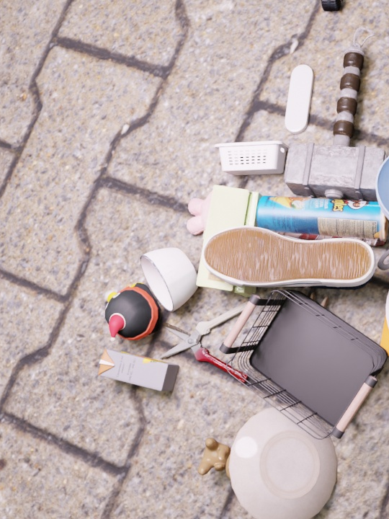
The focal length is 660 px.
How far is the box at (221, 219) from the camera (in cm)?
117.7
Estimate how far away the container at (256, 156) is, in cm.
122.2
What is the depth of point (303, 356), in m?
1.02
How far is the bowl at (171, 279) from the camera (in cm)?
119.9
